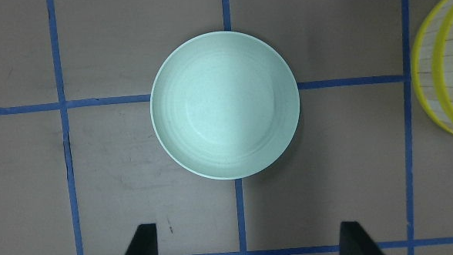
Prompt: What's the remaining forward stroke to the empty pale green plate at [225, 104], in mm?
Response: 341 mm.

